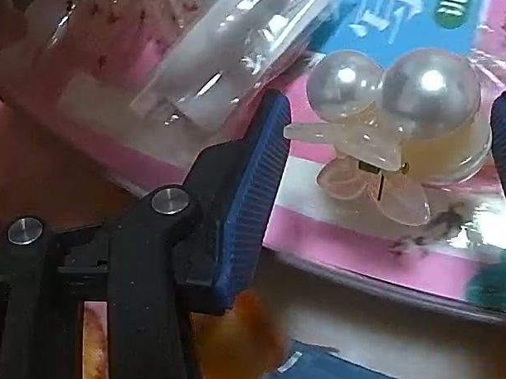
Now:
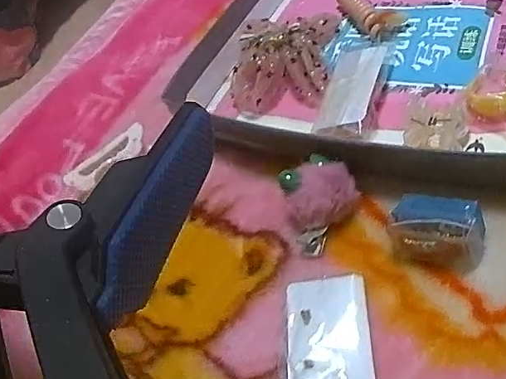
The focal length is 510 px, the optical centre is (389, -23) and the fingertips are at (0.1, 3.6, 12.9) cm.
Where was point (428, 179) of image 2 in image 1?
[352, 298]
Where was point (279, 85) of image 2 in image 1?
[134, 37]
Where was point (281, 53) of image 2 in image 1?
out of view
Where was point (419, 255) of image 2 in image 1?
out of view
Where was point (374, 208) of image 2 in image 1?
[255, 316]
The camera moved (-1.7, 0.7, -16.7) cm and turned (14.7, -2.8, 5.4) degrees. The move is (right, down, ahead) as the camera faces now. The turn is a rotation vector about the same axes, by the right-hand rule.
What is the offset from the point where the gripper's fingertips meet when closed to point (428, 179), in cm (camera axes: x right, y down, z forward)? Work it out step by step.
In image 1: (352, 298)
Lens distortion: large, but it has little effect on this depth
Without the rotation = (352, 298) rotated by (-14.7, 2.8, -5.4) degrees = (416, 523)
Disparity in y = 523 - 179 = 344 px
Pixels from centre = 523 - (-23) = 546 px
Depth = (focal length * move down - pixels from centre * move ahead) / disparity = (510 * 0.7 - 546 * (-16.7)) / 344 = (357 - (-9118.2)) / 344 = 9475.2 / 344 = 27.5 cm
Right of the camera ~ 2.2 cm
Down from the camera ~ 11.6 cm
Offset = (right, down, depth) - fingertips = (2.2, 11.6, 27.5) - (0.1, 3.6, 12.9) = (2.1, 8.0, 14.6) cm
Between the fingers? no
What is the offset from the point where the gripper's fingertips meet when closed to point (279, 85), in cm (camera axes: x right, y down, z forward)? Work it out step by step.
In image 1: (134, 37)
Lens distortion: too large to triangulate
Depth ~ 35.5 cm
Right of the camera ~ -7.9 cm
Down from the camera ~ 7.8 cm
Offset = (right, down, depth) - fingertips = (-7.9, 7.8, 35.5) - (0.1, 3.6, 12.9) = (-8.0, 4.2, 22.6) cm
Between the fingers? no
